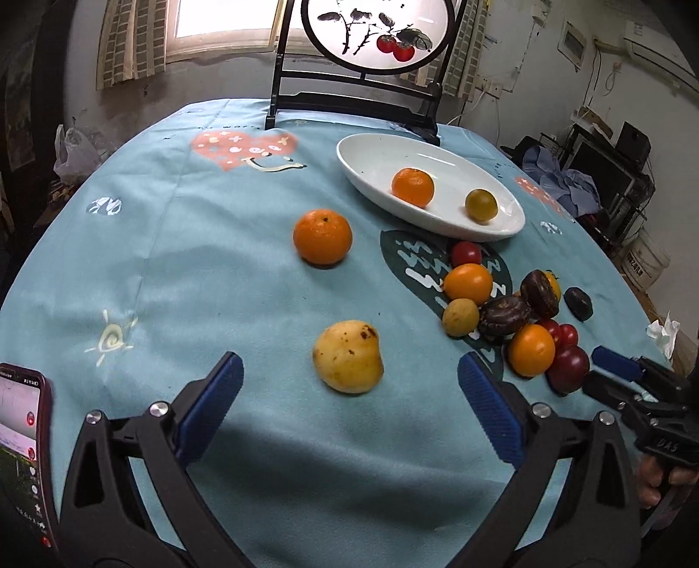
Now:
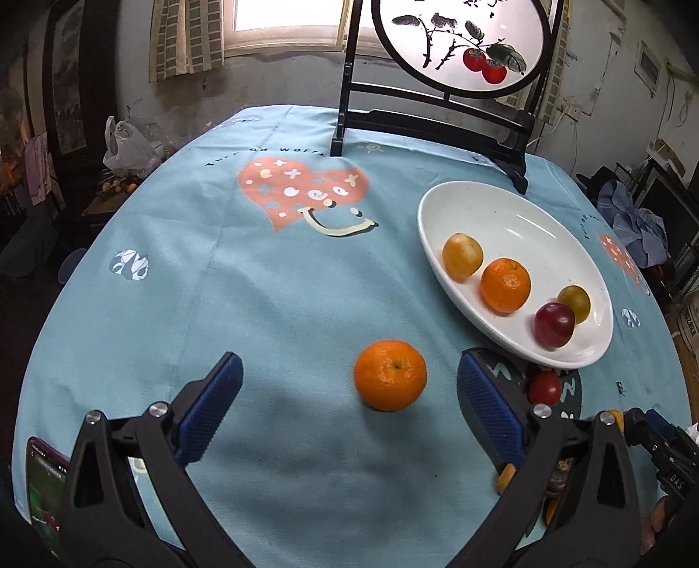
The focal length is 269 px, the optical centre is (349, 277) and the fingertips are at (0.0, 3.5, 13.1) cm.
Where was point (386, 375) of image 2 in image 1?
[318, 230]
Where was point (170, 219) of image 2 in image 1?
[137, 174]
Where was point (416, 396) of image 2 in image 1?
[345, 244]
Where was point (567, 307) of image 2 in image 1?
[475, 205]
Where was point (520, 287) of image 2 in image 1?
[423, 184]
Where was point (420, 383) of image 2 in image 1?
[345, 233]
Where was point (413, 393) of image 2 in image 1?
[341, 239]
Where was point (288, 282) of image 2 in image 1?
[237, 198]
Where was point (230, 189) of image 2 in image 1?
[186, 151]
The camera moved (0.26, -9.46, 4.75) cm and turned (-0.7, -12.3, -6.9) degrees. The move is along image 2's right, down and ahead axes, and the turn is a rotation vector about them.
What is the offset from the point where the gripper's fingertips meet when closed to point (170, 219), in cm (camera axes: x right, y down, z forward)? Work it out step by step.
Same point in image 1: (137, 174)
Lens distortion: too large to triangulate
Depth by eye ≈ 23.3 cm
Right of the camera ≈ -18.9 cm
Down from the camera ≈ -6.1 cm
From the fingertips = (right, down, depth) − fingertips = (-18.9, -6.1, 23.3) − (0.0, 3.5, 13.1) = (-18.9, -9.6, 10.2) cm
Between the fingers? no
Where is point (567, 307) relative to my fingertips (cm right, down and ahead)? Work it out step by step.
Same point in image 1: (475, 205)
Lens distortion: too large to triangulate
Depth by eye ≈ 17.1 cm
Right of the camera ≈ 18.4 cm
Down from the camera ≈ 2.6 cm
From the fingertips = (right, down, depth) − fingertips = (18.4, 2.6, 17.1) − (0.0, 3.5, 13.1) = (18.4, -0.9, 4.0) cm
Between the fingers? no
